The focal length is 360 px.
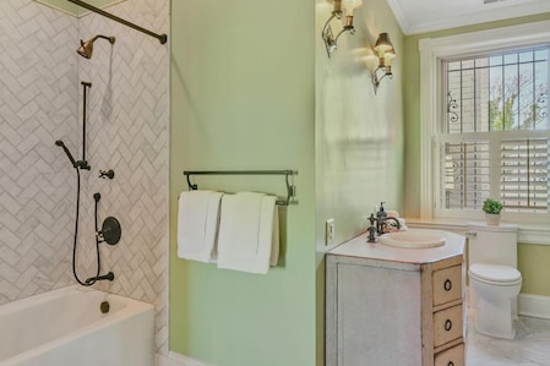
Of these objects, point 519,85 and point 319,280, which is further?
point 519,85

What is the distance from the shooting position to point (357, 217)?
234 cm

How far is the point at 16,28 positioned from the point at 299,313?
8.00ft

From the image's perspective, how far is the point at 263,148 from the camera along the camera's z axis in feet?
6.08

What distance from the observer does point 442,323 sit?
5.78 feet

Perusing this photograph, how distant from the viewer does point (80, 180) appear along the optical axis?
256cm

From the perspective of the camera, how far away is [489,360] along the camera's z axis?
100 inches

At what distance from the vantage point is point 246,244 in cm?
177

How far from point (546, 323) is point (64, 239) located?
3.87 m

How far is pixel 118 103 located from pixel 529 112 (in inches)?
140

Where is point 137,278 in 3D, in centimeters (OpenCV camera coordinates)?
(-87, 60, 228)

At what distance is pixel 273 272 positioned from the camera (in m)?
1.84

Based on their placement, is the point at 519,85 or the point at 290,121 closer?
the point at 290,121

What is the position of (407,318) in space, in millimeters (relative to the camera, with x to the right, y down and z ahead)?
(587, 606, 1689)

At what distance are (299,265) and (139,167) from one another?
3.92ft

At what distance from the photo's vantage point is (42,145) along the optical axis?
237 centimetres

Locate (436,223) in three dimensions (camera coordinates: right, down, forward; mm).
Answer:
(1528, 379, 3570)

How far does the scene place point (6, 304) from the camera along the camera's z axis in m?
2.19

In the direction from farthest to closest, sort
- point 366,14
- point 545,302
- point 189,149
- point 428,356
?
point 545,302 → point 366,14 → point 189,149 → point 428,356

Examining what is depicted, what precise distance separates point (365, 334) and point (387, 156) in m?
1.73

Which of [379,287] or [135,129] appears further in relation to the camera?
[135,129]

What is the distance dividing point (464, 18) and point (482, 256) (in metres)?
2.21

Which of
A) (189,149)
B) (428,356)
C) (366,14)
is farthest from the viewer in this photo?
(366,14)
